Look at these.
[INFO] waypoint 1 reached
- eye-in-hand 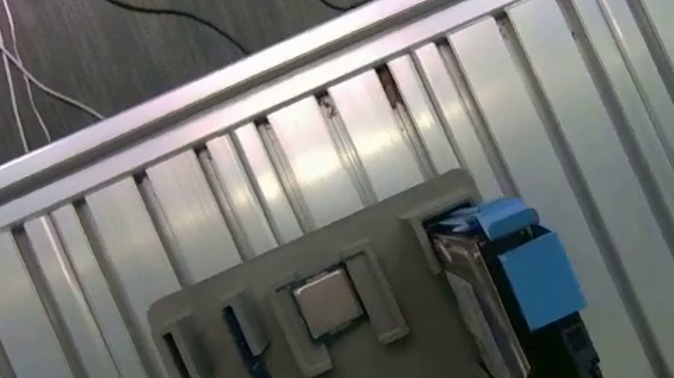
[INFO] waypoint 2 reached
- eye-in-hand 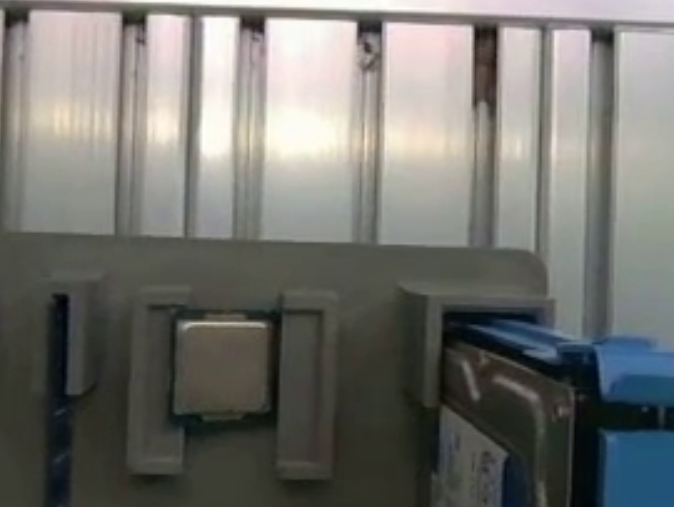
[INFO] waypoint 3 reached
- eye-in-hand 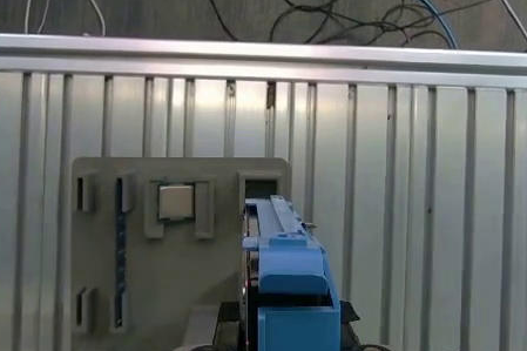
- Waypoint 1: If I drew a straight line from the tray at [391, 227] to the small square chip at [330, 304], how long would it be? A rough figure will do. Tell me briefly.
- Just about 6 centimeters.
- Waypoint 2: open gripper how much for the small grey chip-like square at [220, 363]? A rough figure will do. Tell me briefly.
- 3 centimeters, roughly.
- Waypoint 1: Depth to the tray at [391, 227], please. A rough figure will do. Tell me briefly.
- 33 centimeters or so.
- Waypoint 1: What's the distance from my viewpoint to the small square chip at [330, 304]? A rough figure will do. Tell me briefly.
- About 32 centimeters from the camera.
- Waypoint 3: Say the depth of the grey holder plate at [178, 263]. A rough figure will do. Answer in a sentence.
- That's 45 centimeters.
